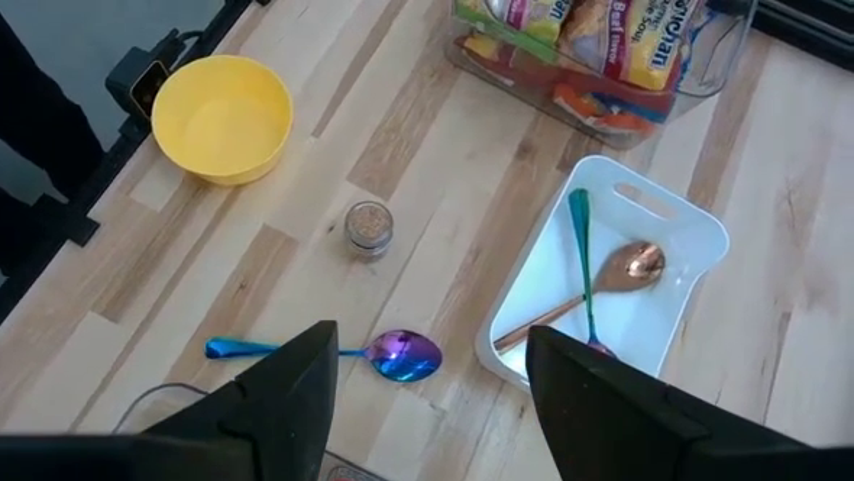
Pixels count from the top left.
Determine if the end effector, advanced 50 centimetres along its pointing direction, would still be short of the purple-blue spoon at (390, 355).
Nope.
Is the purple-blue spoon at (390, 355) left or right of the robot hand?
left
Along the gripper frame's vertical axis, how far is the purple-blue spoon at (390, 355) from where the gripper points (centimetres)? Number only. Count down as positive.
16
